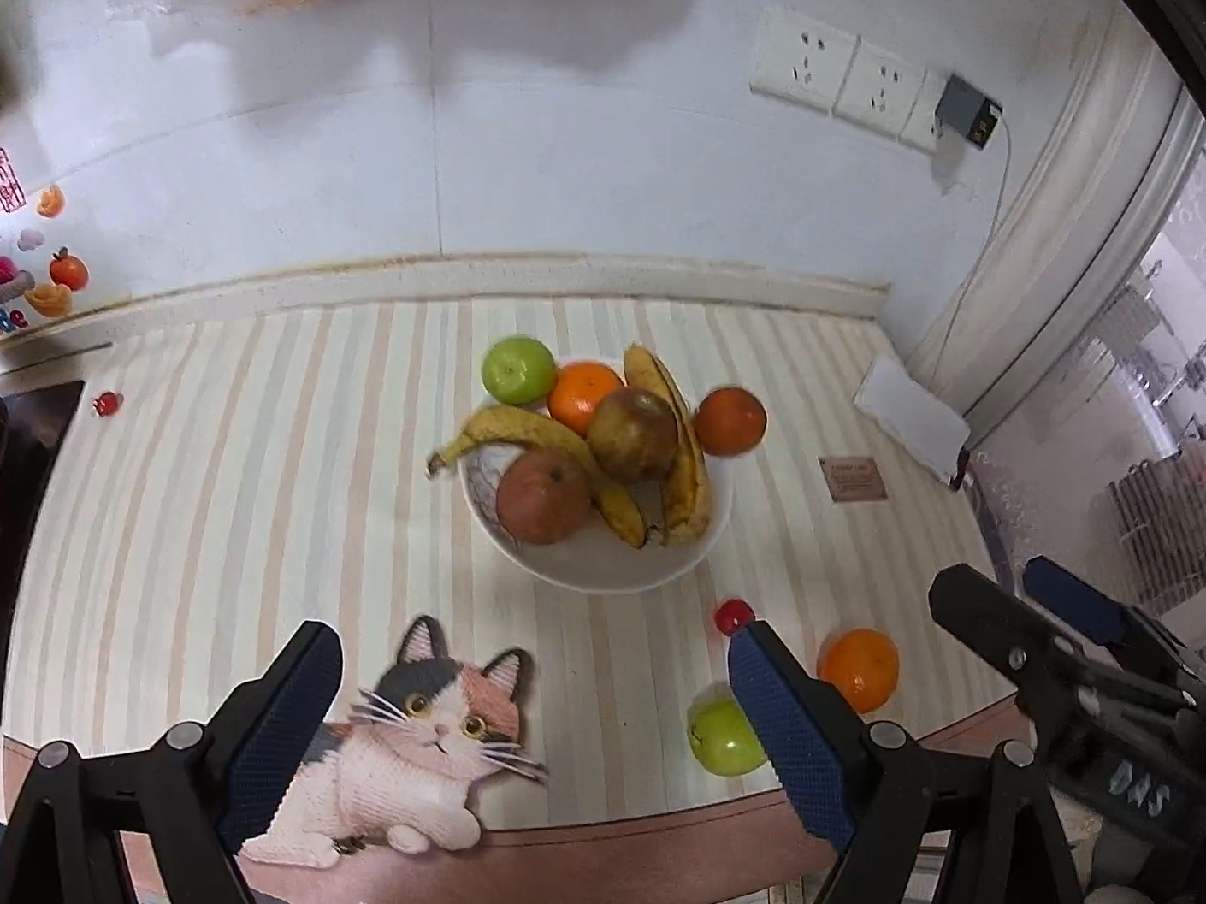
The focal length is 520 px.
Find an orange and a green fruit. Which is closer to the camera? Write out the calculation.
Orange: pixel (859, 664), depth ≈ 29.7 cm
Green fruit: pixel (517, 369), depth ≈ 35.9 cm
Comparison: 29.7 < 35.9
Closer to the camera: orange
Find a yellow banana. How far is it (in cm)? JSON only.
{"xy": [497, 424], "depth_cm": 36.8}
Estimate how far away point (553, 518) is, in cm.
32.6
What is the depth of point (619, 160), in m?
0.392
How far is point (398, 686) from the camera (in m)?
0.317
